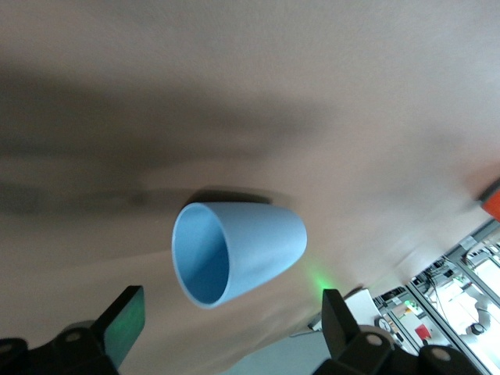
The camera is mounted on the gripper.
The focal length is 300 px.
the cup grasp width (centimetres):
10.6
